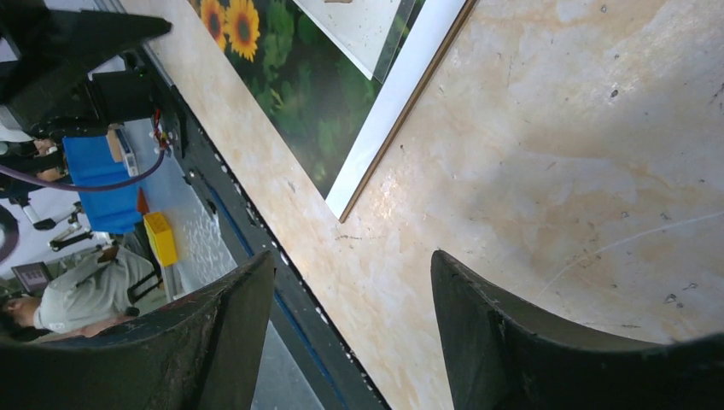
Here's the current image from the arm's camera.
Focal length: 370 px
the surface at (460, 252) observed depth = 175 mm.
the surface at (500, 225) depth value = 154 mm.
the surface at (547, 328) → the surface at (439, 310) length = 63 mm.
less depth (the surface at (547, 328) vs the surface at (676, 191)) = The surface at (547, 328).
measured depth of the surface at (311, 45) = 208 mm.
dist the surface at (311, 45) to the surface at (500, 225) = 142 mm.
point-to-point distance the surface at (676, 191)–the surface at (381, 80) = 121 mm.
